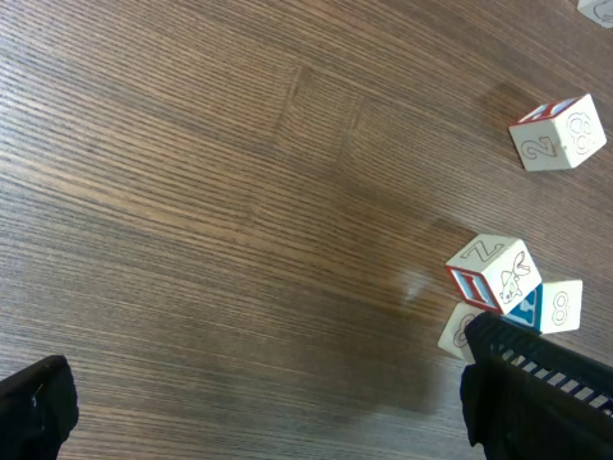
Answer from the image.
**what depth is the spot at (368, 210) at**
approx. 22.3 cm

**Say the depth of the spot at (59, 230).**
approx. 16.9 cm

**Is the spot at (312, 166) located more distant from the camera compared to the spot at (528, 193)?**
no

